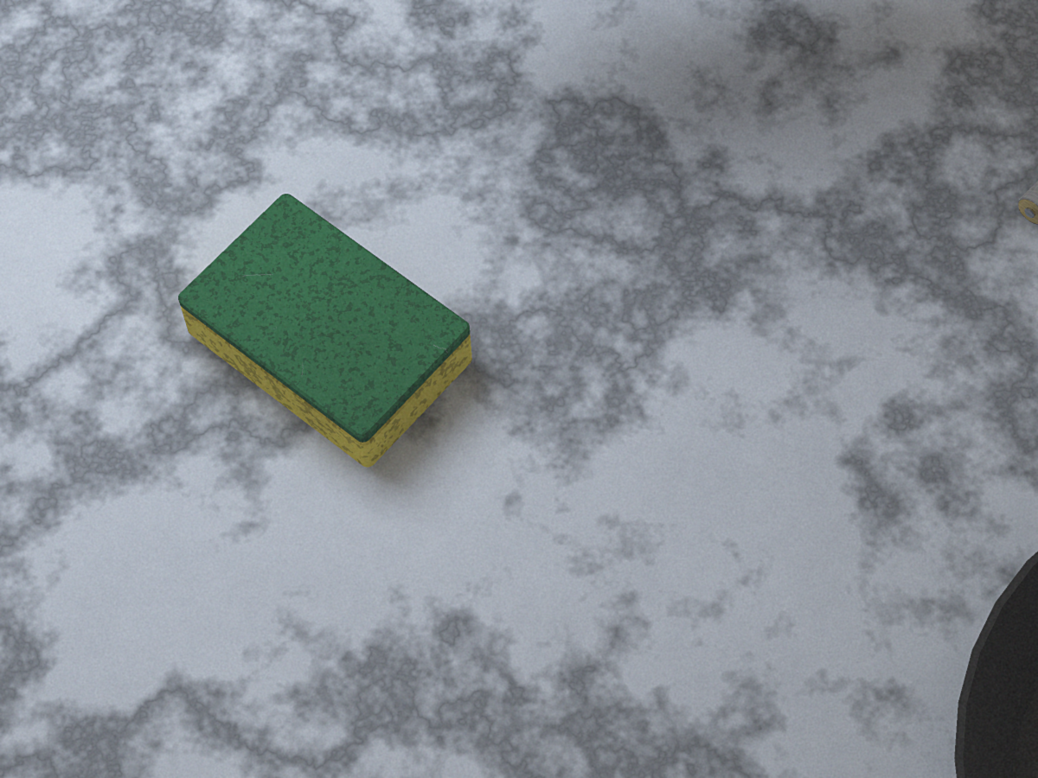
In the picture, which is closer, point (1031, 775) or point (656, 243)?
point (1031, 775)

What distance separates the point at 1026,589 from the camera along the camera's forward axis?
0.820 meters

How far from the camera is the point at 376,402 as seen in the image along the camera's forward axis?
874 millimetres

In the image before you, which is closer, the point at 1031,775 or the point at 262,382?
the point at 1031,775

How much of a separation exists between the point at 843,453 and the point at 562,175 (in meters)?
0.174

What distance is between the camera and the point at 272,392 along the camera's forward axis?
0.901 meters

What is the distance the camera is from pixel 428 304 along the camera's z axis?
89.4 centimetres

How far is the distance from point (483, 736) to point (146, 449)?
18.3 centimetres

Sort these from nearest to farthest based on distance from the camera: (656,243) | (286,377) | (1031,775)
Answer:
(1031,775), (286,377), (656,243)

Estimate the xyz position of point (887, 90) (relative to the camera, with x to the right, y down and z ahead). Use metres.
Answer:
(0.160, -0.130, 0.974)

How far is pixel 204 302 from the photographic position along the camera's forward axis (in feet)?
2.943

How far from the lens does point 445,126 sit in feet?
3.181

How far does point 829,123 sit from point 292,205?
0.772 feet

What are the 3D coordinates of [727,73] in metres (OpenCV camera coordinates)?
(0.091, -0.138, 0.980)

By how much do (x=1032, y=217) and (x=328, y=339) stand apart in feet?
0.978

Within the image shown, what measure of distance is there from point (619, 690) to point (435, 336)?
15.8cm

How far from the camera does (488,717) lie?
844mm

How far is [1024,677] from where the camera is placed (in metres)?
0.832

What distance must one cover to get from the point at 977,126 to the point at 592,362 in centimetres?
20.2

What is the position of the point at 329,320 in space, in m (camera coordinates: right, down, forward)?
(-0.075, -0.027, 0.892)

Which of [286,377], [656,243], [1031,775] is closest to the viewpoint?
[1031,775]

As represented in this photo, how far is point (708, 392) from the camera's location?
2.974 ft
